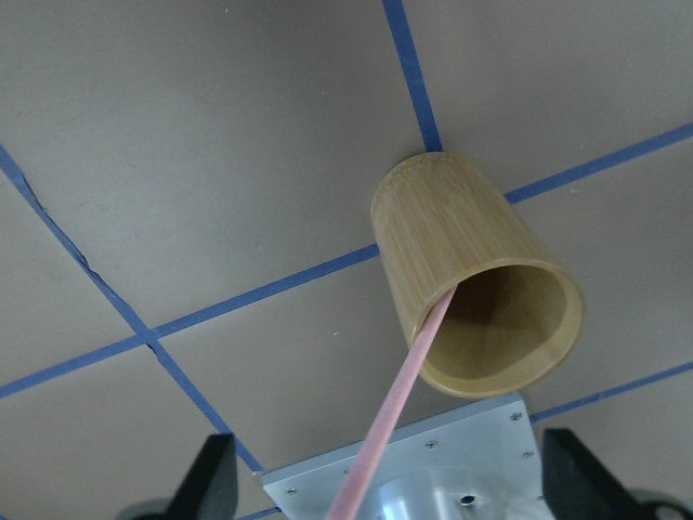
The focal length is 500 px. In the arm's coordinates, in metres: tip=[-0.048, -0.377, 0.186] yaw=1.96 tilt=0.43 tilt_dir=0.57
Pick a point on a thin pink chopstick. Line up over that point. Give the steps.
Thin pink chopstick: at (348, 503)
Spot straight below the gripper: (342, 204)
Offset right in the image: about -0.013 m
Offset up in the image: about -0.015 m
Image right, in the arm's axes = (cos(yaw), sin(yaw)) = (cos(1.96), sin(1.96)) = (-0.379, 0.925)
Image up, in the arm's axes = (-sin(yaw), cos(yaw)) = (-0.925, -0.379)
Move = offset right * image right + offset up * image up = -0.013 * (-0.379, 0.925) + (-0.015) * (-0.925, -0.379) = (0.019, -0.006) m
New position = tip + move = (-0.048, -0.377) + (0.019, -0.006) = (-0.029, -0.383) m
Length of the move = sqrt(0.019^2 + (-0.006)^2) = 0.01992 m
Lined up already (within 0.02 m)? 0.01992 < 0.02, so yes
